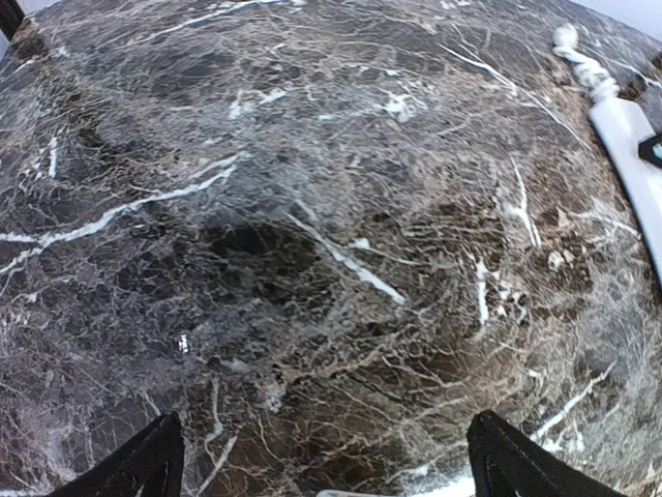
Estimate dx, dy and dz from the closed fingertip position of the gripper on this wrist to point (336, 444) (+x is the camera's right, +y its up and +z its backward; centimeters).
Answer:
(0.5, -5.2, -8.2)

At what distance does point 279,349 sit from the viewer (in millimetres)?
187

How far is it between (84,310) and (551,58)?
1.554 feet

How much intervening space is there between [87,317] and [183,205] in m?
0.093

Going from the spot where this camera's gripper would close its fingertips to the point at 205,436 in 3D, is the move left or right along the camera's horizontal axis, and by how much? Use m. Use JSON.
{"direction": "left", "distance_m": 0.067}

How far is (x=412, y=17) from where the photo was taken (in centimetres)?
27.9

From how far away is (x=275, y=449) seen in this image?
171mm

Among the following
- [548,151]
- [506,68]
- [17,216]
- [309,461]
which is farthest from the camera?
[506,68]

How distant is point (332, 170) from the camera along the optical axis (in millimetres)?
222

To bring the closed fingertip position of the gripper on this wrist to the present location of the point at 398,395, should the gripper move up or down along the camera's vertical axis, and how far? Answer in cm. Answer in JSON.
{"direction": "down", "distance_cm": 2.7}

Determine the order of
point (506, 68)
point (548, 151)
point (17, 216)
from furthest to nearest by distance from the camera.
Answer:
1. point (506, 68)
2. point (548, 151)
3. point (17, 216)

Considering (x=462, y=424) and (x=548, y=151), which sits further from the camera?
(x=548, y=151)

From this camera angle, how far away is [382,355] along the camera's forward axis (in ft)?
0.625

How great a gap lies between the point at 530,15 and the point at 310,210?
37.8cm

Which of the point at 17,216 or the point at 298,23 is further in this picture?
the point at 298,23

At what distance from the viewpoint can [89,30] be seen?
0.254 metres

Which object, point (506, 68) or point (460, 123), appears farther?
point (506, 68)

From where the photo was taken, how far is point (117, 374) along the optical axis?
0.174m

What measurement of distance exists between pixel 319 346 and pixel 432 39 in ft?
0.898

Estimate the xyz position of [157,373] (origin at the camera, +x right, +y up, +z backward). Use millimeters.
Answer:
(-93, -70, -177)

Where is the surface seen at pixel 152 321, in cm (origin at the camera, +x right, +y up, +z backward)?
(-9.8, -4.1, -18.5)

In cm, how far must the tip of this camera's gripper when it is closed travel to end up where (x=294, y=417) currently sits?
9.4

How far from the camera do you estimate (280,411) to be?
177mm

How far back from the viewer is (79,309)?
183mm

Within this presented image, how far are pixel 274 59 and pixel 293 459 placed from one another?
10.75 inches

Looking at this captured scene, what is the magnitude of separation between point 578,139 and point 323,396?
11.96 inches

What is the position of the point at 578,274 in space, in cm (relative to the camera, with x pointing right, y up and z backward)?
(18.9, -1.9, -21.5)
